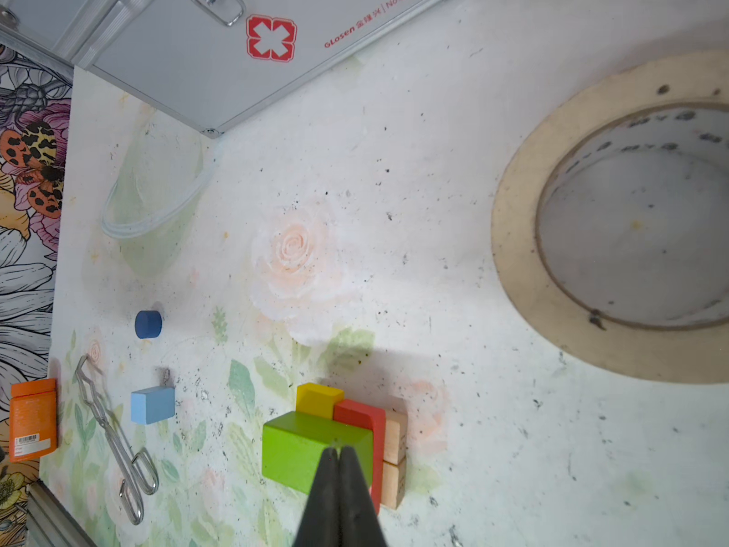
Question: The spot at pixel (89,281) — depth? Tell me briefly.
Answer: The distance from the camera to the spot at pixel (89,281) is 42.9 centimeters.

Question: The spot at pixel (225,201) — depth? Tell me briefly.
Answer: The distance from the camera to the spot at pixel (225,201) is 29.9 centimeters.

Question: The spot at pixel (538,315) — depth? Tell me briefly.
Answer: The distance from the camera to the spot at pixel (538,315) is 14.1 centimeters.

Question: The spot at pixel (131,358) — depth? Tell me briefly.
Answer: The distance from the camera to the spot at pixel (131,358) is 35.8 centimeters.

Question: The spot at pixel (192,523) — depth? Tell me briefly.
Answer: The distance from the camera to the spot at pixel (192,523) is 28.4 centimeters.

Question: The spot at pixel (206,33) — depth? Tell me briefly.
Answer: The distance from the camera to the spot at pixel (206,33) is 20.5 centimeters.

